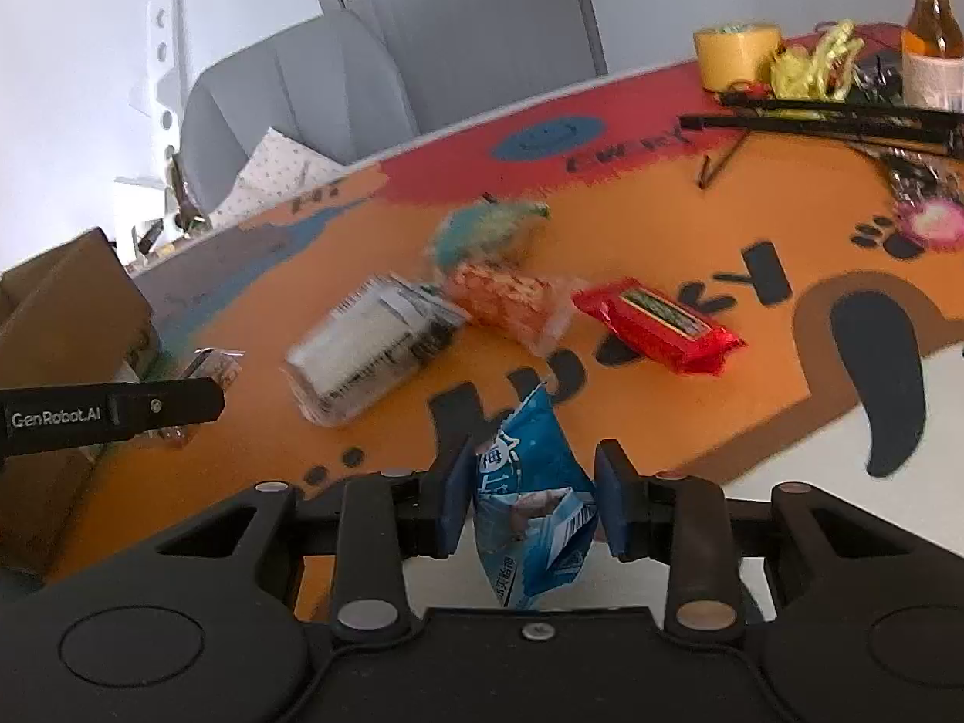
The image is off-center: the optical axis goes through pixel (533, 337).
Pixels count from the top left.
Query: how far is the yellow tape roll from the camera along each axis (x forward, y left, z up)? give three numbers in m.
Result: (0.430, -0.163, 0.215)
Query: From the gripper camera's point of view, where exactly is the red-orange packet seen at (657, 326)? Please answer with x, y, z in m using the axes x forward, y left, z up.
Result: (0.214, -0.044, -0.005)
